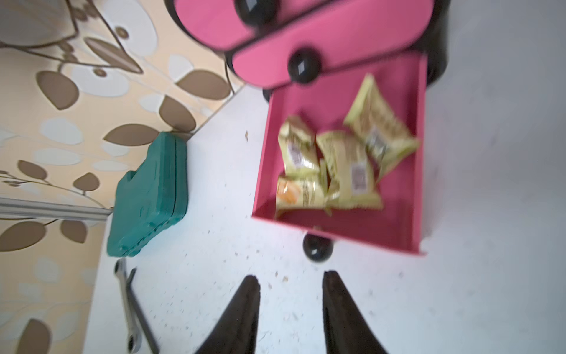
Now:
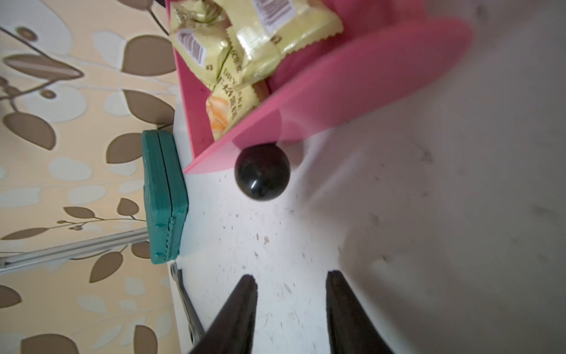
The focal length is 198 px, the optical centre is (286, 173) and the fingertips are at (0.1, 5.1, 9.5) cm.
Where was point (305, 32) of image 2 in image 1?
[367, 201]
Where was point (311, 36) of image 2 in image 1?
[369, 206]
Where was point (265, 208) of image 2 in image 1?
[292, 257]
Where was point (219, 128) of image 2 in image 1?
[283, 199]
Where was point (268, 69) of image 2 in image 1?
[344, 207]
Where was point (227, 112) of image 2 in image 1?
[297, 197]
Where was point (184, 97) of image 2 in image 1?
[260, 164]
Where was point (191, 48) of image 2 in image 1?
[294, 156]
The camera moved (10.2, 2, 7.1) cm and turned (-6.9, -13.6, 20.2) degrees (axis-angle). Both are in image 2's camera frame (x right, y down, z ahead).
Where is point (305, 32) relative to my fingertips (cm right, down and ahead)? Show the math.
In image 1: (367, 201)
Lens distortion: small
Without the rotation = (367, 201) rotated by (6.9, 13.6, -20.2) degrees = (429, 137)
Disparity in x = 429 - 305 = 124 px
Pixels from centre = 429 - 286 = 143 px
Depth = (focal length * move right - pixels from centre * move ahead) / disparity = (198 * 10.2 - 143 * 7.1) / 124 = (2019.6 - 1015.3) / 124 = 1004.3 / 124 = 8.1 cm
Right of the camera ≈ 0.8 cm
Down from the camera ≈ -5.4 cm
From the fingertips = (right, down, depth) - fingertips = (0.8, -5.4, 8.1) - (0.1, 5.1, 9.5) = (0.7, -10.5, -1.4) cm
Between the fingers? no
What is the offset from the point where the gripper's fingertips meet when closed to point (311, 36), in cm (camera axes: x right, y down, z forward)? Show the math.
In image 1: (369, 206)
Lens distortion: small
Without the rotation = (369, 206) rotated by (6.9, 13.6, -20.2) degrees = (433, 141)
Disparity in x = 433 - 311 = 122 px
Pixels from centre = 433 - 286 = 147 px
Depth = (focal length * move right - pixels from centre * move ahead) / disparity = (198 * 10.2 - 147 * 7.1) / 122 = (2019.6 - 1043.7) / 122 = 975.9 / 122 = 8.0 cm
Right of the camera ≈ 1.0 cm
Down from the camera ≈ -5.2 cm
From the fingertips = (right, down, depth) - fingertips = (1.0, -5.2, 8.0) - (0.1, 5.1, 9.5) = (0.9, -10.3, -1.5) cm
Between the fingers? no
